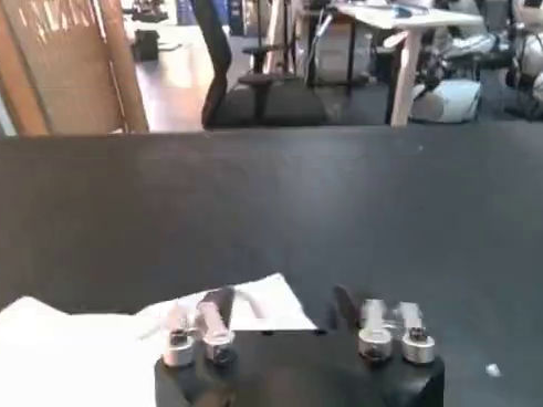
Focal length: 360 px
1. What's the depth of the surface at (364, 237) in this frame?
30 cm
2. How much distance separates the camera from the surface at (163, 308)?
24 cm
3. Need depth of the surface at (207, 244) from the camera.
29 cm
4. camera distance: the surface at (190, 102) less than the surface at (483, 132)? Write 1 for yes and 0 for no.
0
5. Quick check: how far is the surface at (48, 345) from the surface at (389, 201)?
29 cm
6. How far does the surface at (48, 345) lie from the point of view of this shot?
22 cm
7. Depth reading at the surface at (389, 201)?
34 cm
